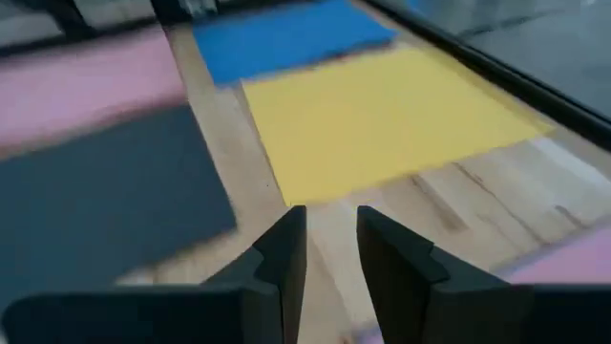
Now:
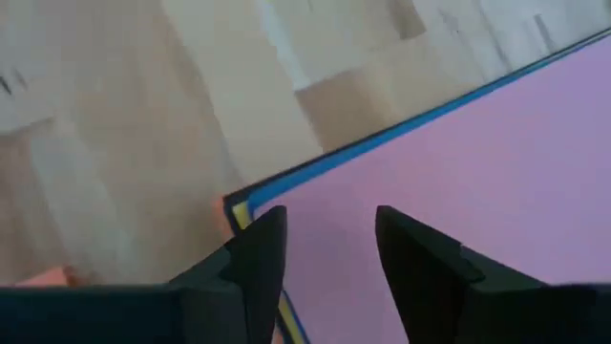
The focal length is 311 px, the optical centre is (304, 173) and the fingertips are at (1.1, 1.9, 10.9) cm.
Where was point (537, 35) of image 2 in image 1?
[564, 219]
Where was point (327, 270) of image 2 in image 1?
out of view
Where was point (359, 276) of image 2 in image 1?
out of view
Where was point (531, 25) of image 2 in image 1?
[555, 213]
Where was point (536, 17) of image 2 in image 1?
[557, 208]
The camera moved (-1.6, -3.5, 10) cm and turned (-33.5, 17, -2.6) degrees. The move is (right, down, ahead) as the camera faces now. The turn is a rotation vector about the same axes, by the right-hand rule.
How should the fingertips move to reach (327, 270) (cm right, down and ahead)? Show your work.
In image 1: out of view, so can't triangulate
Estimated depth ≈ 13.1 cm
Right of the camera = (x - centre x) × depth / focal length = (327 - 304) × 13.1 / 311 = 1.0 cm
Down from the camera = (y - centre y) × depth / focal length = (270 - 173) × 13.1 / 311 = 4.1 cm
Offset = (right, down, depth) - fingertips = (1.0, 4.1, 13.1) - (1.1, 1.9, 10.9) = (-0.1, 2.2, 2.2) cm
Between the fingers? no
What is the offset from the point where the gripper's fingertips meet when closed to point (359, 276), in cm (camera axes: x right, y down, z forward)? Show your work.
In image 1: out of view, so can't triangulate
Estimated depth ≈ 13.5 cm
Right of the camera = (x - centre x) × depth / focal length = (359 - 304) × 13.5 / 311 = 2.4 cm
Down from the camera = (y - centre y) × depth / focal length = (276 - 173) × 13.5 / 311 = 4.5 cm
Offset = (right, down, depth) - fingertips = (2.4, 4.5, 13.5) - (1.1, 1.9, 10.9) = (1.3, 2.6, 2.6) cm
Between the fingers? no
